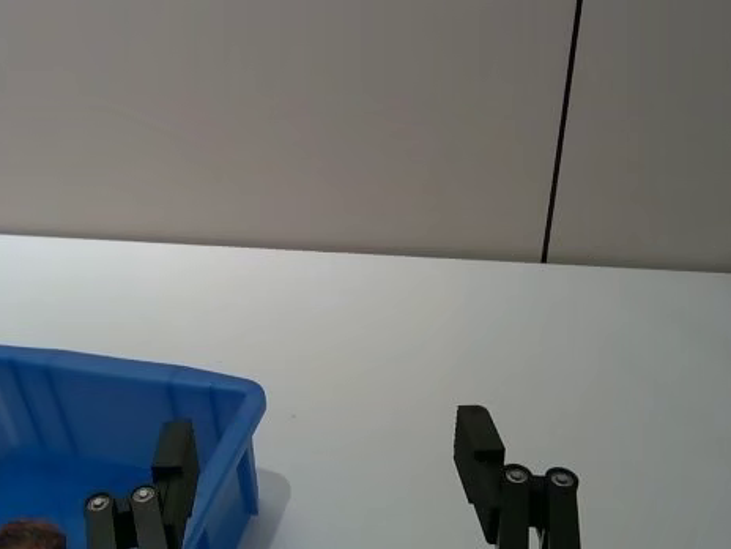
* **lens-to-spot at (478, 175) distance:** 53.5 centimetres.
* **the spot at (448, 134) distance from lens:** 52.0 centimetres.
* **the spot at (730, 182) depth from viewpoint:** 51.1 centimetres.
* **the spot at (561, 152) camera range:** 51.6 centimetres.
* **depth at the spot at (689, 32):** 45.9 centimetres.
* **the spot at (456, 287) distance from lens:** 52.0 centimetres.
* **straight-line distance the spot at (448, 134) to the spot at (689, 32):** 18.2 centimetres.
